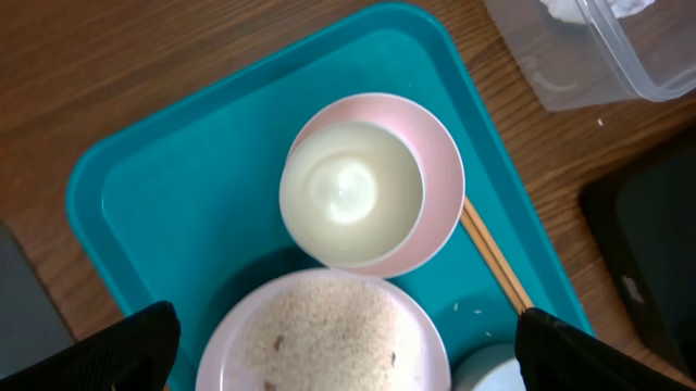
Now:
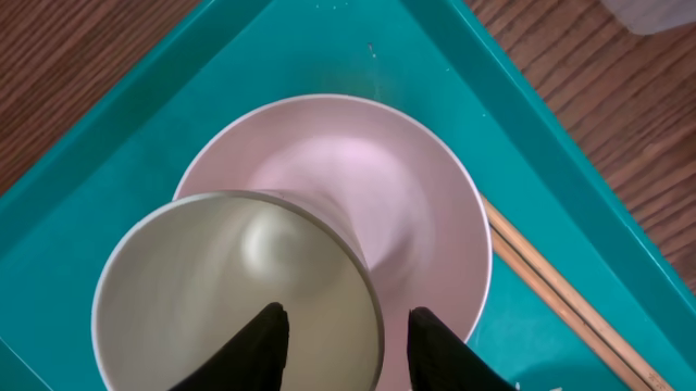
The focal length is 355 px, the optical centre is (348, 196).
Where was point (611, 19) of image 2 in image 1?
[536, 99]
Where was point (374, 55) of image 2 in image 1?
[409, 86]
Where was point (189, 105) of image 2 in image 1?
[290, 87]
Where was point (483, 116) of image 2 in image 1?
[463, 135]
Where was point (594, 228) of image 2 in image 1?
[513, 212]
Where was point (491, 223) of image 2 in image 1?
[457, 199]
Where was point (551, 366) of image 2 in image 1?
[479, 297]
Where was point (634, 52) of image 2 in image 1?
[545, 120]
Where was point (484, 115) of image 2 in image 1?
[464, 135]
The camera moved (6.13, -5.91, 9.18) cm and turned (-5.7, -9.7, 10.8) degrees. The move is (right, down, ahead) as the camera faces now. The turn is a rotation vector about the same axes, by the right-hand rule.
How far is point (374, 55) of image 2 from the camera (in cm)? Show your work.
Same point in image 1: (409, 86)
Lens distortion: small
Without the rotation = (409, 86) rotated by (5.7, 9.7, -10.8) degrees = (449, 24)
Disparity in x = 449 - 374 = 75 px
Pixels from centre = 449 - 348 = 101 px
Depth = (focal length · move right - pixels from centre · move ahead) / disparity = (355 · 6.13 - 101 · 9.18) / 75 = (2176.15 - 927.18) / 75 = 1248.97 / 75 = 16.7 cm
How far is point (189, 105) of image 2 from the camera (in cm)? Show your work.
Same point in image 1: (290, 87)
Lens distortion: small
Without the rotation = (290, 87) rotated by (5.7, 9.7, -10.8) degrees = (326, 57)
Disparity in x = 326 - 189 = 137 px
Pixels from centre = 326 - 348 = -22 px
Depth = (focal length · move right - pixels from centre · move ahead) / disparity = (355 · 6.13 - (-22) · 9.18) / 137 = (2176.15 - (-201.96)) / 137 = 2378.11 / 137 = 17.4 cm
